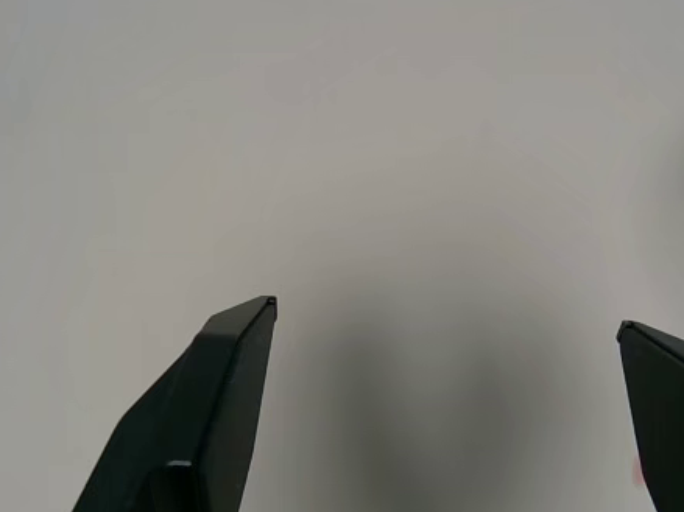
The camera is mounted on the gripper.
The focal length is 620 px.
[request] From where the camera stands, is the point at (631, 355) or the point at (197, 386) closer? Reply in plain English.
[reply] I'd say the point at (197, 386).
